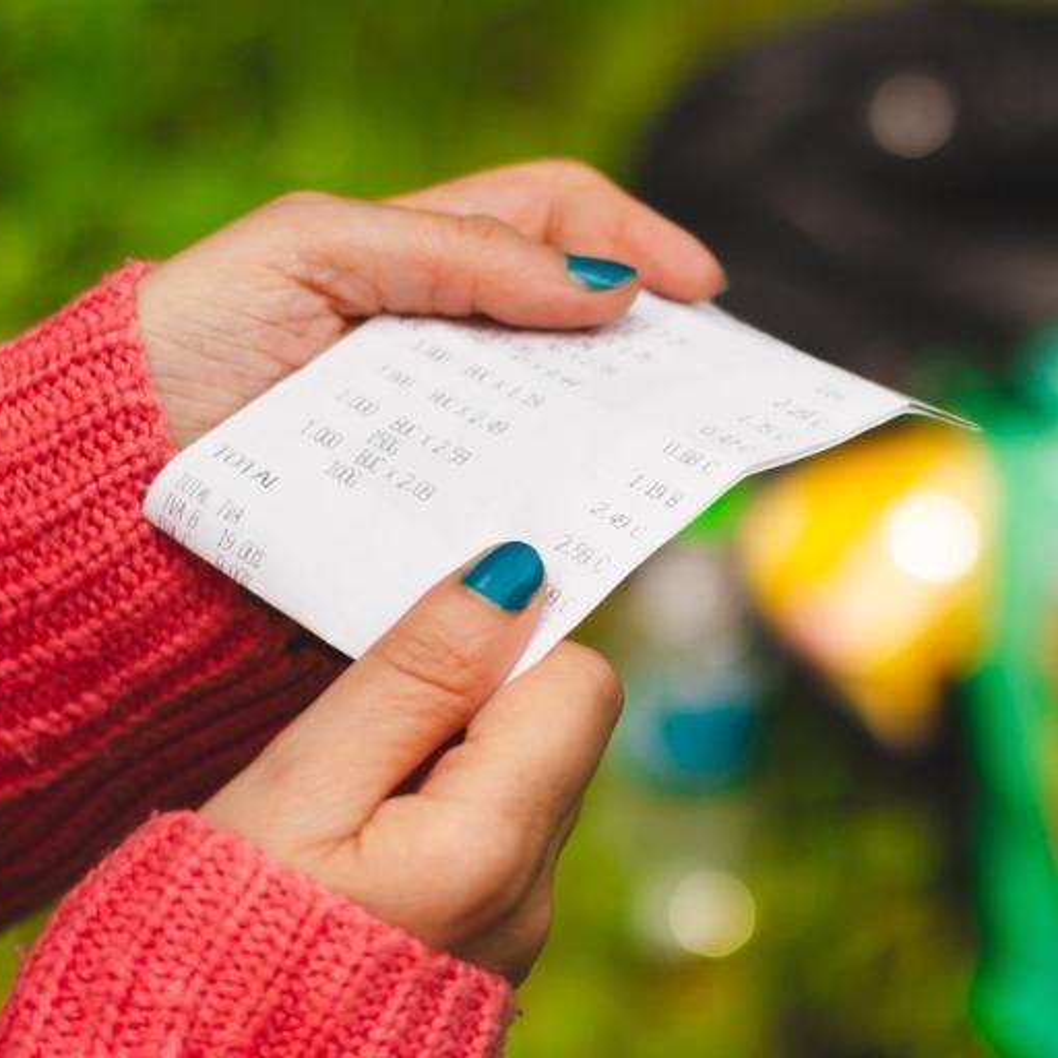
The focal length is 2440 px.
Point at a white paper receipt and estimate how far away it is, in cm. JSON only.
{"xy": [499, 459], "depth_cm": 38.7}
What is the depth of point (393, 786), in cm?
36.6
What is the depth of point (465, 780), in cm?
36.3
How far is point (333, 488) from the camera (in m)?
0.39
